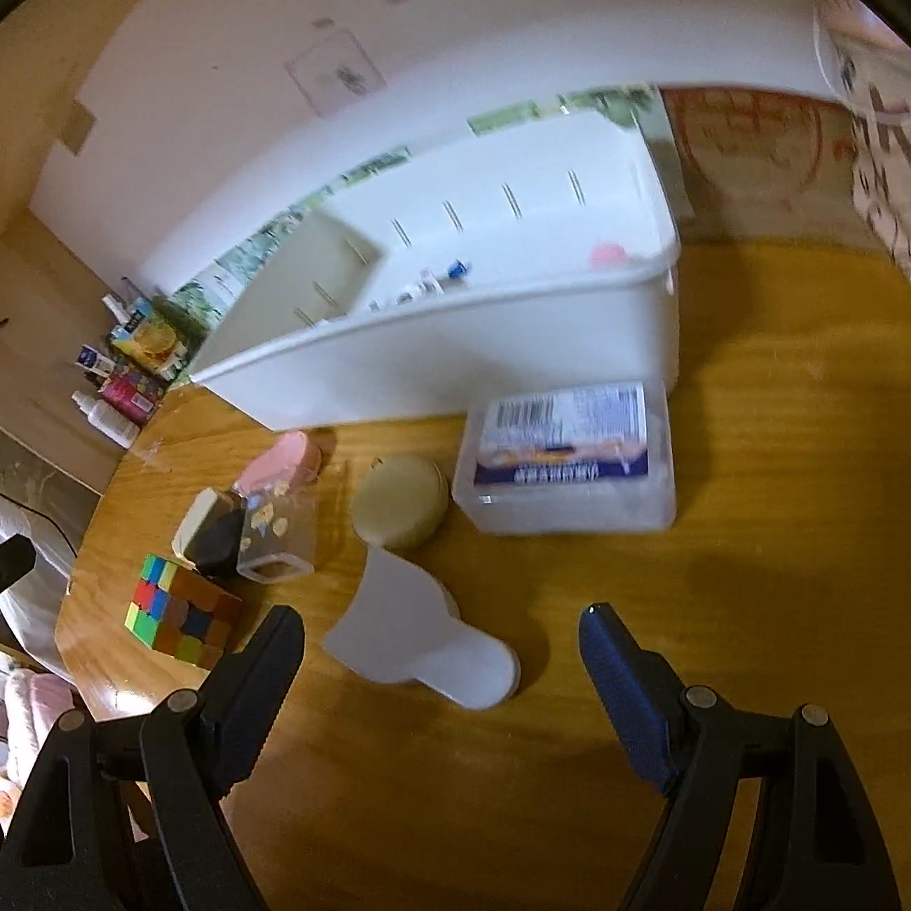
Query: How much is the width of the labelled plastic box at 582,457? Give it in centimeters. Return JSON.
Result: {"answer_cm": 5.9}
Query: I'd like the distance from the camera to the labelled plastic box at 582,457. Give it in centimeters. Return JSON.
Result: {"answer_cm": 15.6}
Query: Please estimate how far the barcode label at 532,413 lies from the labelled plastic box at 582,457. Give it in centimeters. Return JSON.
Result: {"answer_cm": 3.3}
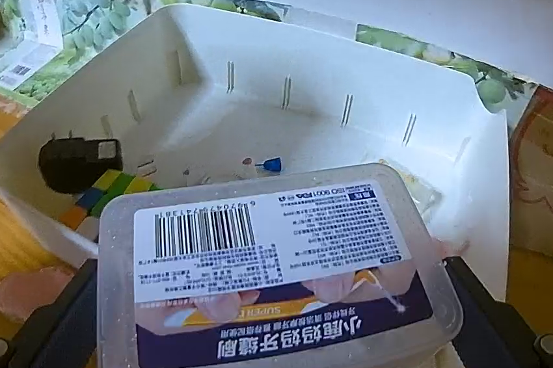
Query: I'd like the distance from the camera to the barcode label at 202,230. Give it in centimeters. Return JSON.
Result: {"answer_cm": 10.2}
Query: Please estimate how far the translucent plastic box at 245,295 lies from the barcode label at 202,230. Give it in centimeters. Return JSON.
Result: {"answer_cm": 2.1}
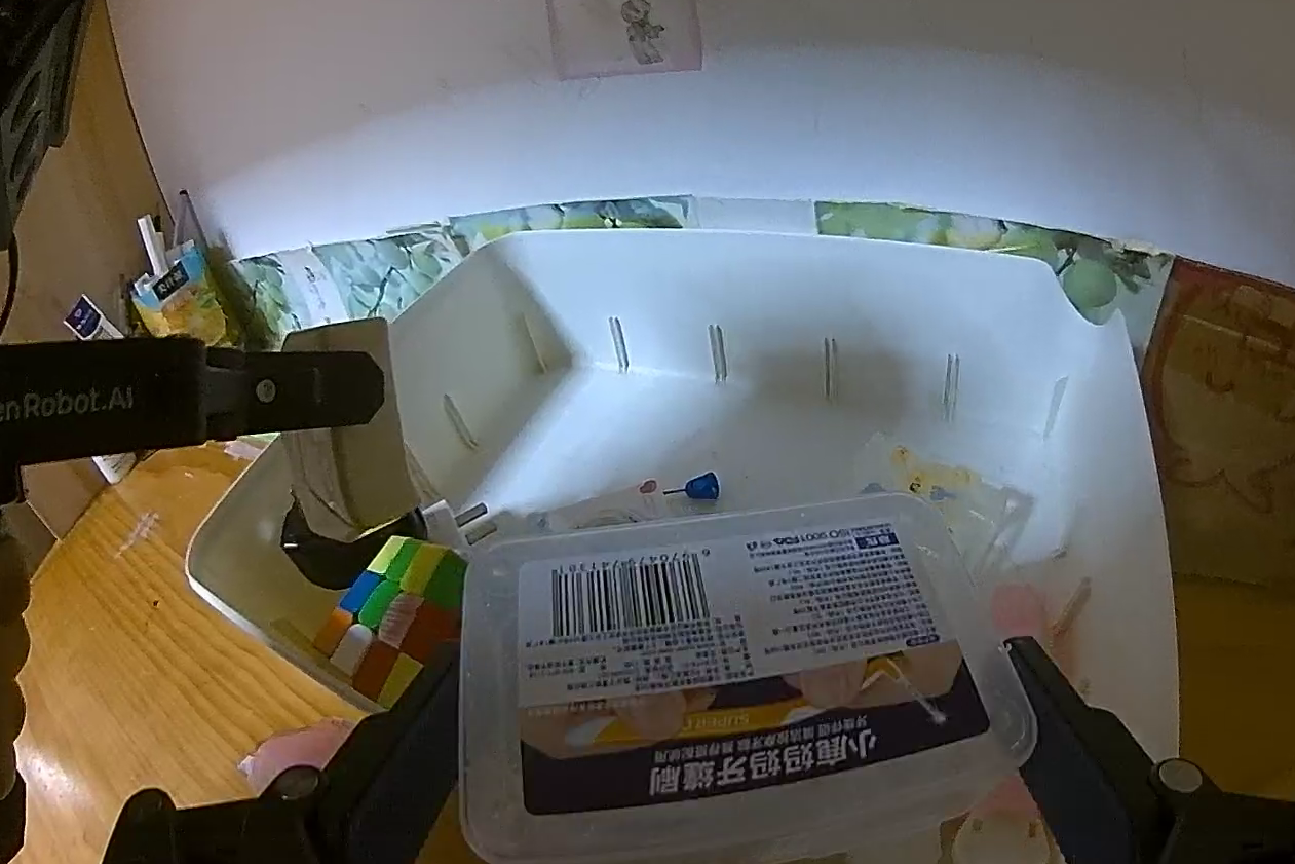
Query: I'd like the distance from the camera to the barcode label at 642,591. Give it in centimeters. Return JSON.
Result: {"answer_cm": 10.3}
